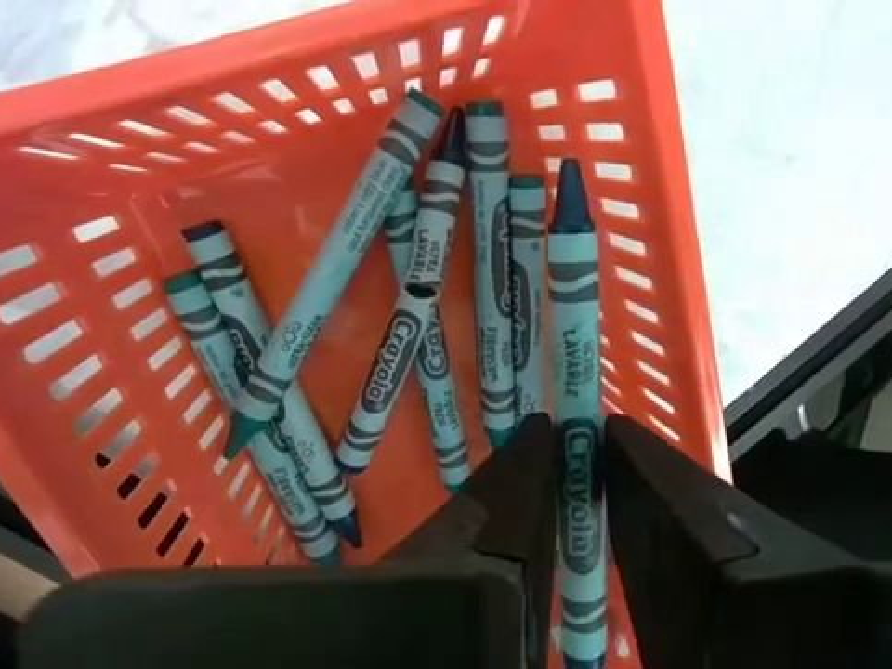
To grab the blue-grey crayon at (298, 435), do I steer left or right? left
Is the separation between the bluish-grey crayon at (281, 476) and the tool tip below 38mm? nope
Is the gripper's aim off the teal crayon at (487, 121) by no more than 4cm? nope
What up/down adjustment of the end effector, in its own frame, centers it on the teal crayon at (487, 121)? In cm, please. 5.5cm up
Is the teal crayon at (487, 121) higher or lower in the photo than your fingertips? higher
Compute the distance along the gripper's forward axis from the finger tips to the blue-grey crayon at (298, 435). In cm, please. 1.9cm
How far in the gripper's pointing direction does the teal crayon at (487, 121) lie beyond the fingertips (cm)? 3.0cm
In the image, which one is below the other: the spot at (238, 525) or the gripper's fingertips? the spot at (238, 525)
